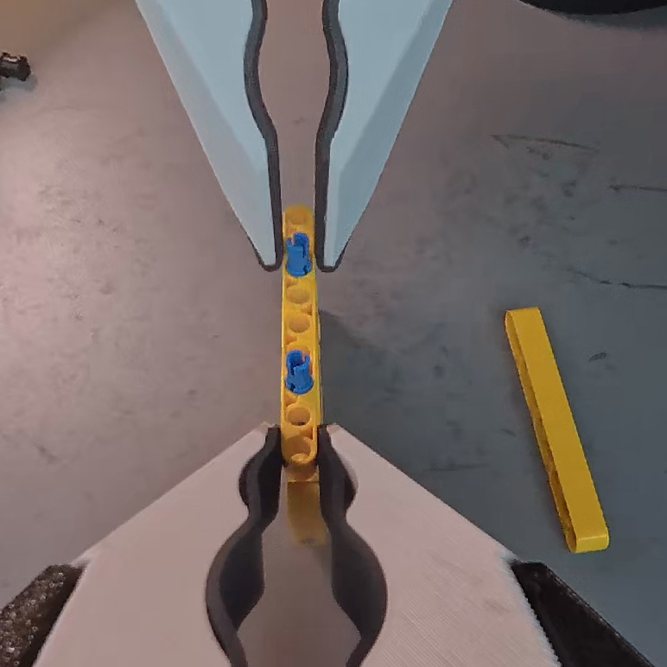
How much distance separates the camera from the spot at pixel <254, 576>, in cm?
10.3 centimeters.

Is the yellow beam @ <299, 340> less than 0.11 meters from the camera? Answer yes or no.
No

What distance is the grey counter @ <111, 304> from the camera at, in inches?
8.4 inches from the camera.

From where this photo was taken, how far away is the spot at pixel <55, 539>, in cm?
17.0 centimeters from the camera.

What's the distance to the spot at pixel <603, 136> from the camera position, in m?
Roughly 0.251 meters.

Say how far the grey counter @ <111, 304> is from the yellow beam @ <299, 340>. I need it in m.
Estimated: 0.082 meters.

